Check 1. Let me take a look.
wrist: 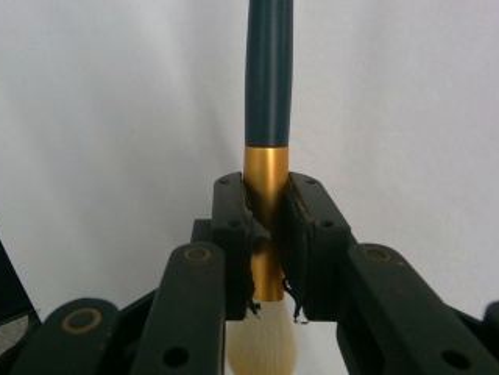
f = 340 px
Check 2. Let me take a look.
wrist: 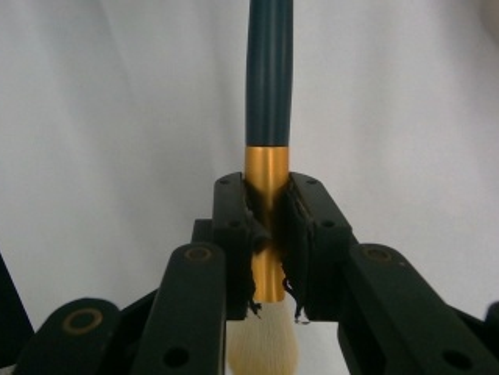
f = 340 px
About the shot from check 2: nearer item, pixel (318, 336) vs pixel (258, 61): pixel (258, 61)
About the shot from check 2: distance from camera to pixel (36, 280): 7.6 in
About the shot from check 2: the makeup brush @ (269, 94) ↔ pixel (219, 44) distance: 3.4 in
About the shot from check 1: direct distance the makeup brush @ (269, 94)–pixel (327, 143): 3.1 in
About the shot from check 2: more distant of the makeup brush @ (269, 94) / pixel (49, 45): pixel (49, 45)
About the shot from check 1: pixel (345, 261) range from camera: 3.0 in
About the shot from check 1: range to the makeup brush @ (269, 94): 3.6 in
